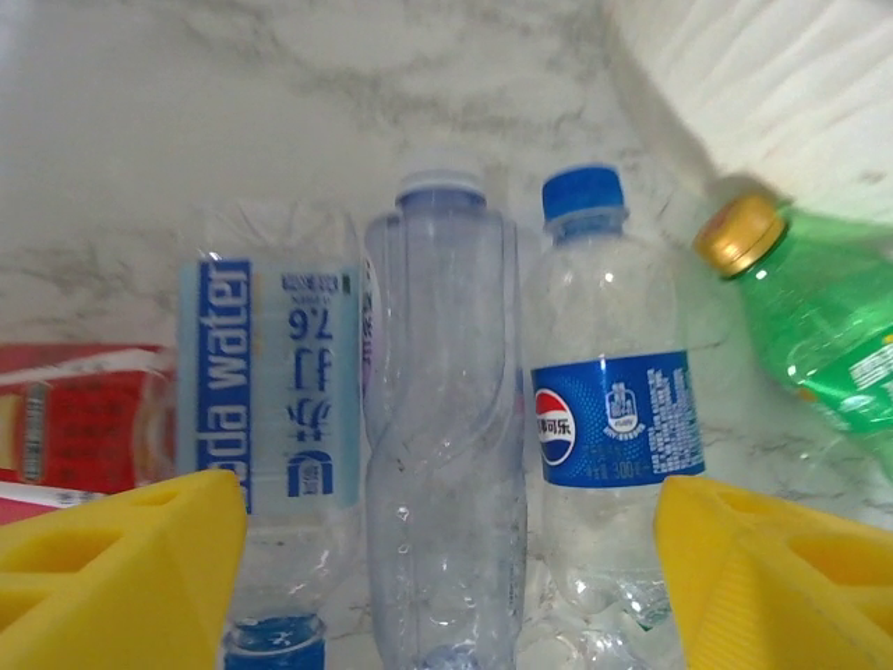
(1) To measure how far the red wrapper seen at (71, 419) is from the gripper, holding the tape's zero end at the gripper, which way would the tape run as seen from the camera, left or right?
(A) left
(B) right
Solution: (A) left
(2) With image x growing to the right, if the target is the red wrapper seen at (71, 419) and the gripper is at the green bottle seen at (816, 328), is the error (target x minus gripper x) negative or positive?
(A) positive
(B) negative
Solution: (B) negative
